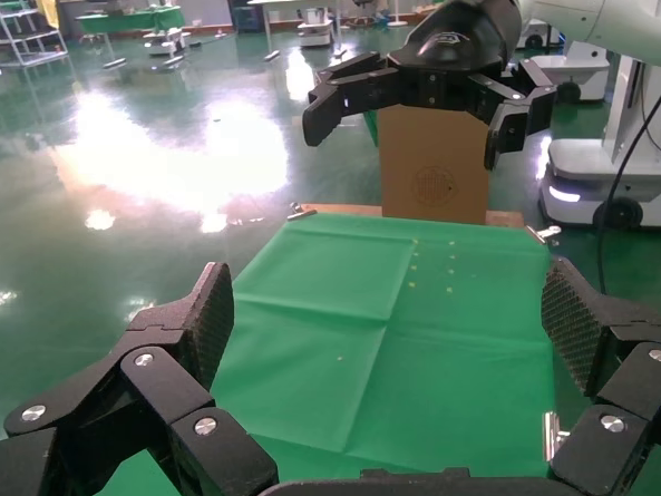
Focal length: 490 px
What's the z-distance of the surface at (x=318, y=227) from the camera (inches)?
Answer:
The camera is 42.4 inches from the surface at (x=318, y=227).
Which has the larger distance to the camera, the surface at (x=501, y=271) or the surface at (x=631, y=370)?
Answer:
It would be the surface at (x=501, y=271).
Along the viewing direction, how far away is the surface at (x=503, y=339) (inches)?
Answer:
It's 31.2 inches away.
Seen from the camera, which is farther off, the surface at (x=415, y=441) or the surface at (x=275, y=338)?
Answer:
Looks like the surface at (x=275, y=338).
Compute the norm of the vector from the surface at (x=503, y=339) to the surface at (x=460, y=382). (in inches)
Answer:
Roughly 5.2 inches in a straight line.
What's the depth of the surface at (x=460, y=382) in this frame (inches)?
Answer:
28.1 inches.
